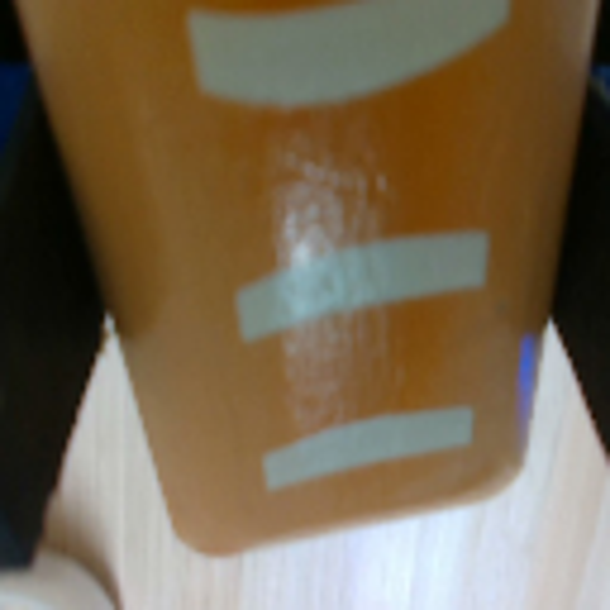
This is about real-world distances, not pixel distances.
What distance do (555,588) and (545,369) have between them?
0.111 metres

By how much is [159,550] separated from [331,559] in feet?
0.327

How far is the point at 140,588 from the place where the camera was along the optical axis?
13.87 inches

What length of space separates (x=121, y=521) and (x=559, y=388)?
247mm

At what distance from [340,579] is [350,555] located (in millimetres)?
14

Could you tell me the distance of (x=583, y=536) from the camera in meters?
0.339

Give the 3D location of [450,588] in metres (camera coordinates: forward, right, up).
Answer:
(0.352, 0.086, -0.127)

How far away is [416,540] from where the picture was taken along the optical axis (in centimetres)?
34.1

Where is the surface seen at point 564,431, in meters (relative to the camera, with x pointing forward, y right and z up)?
(0.319, 0.139, -0.051)

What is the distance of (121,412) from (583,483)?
254 millimetres

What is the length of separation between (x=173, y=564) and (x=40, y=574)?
0.072 metres

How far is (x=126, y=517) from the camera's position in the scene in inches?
13.27

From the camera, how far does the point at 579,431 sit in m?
0.319

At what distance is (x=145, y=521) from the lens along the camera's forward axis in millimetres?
338

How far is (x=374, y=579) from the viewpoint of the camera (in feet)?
1.148

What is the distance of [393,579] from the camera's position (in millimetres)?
350

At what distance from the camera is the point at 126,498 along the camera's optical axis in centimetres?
33.3

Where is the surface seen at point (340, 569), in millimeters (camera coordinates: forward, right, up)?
(348, 20, -117)
